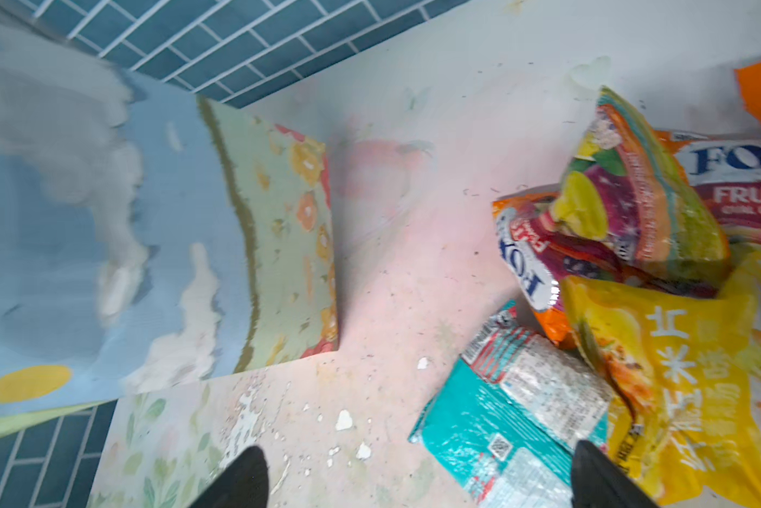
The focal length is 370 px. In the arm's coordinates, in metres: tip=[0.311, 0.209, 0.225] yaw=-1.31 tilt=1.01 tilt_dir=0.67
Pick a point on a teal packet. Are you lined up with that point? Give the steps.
Teal packet: pixel (509, 419)
Going straight down, the gripper lands at: (557, 443)
Gap right in the picture ≈ -0.027 m
Gap up in the picture ≈ 0.014 m
Picture right, in the arm's axes = (cos(yaw), sin(yaw)) = (cos(-1.31), sin(-1.31)) = (0.258, -0.966)
Picture up, in the arm's axes = (-sin(yaw), cos(yaw)) = (0.966, 0.258)
Move = gap right * picture right + gap up * picture up = -0.027 * (0.258, -0.966) + 0.014 * (0.966, 0.258) = (0.007, 0.030) m
Goal = tip + move = (0.311, 0.209) + (0.007, 0.030) = (0.318, 0.239) m
Distance to move = sqrt(0.007^2 + 0.030^2) = 0.031 m
Lined up (within 0.02 m)? 0.031 >= 0.02, so no
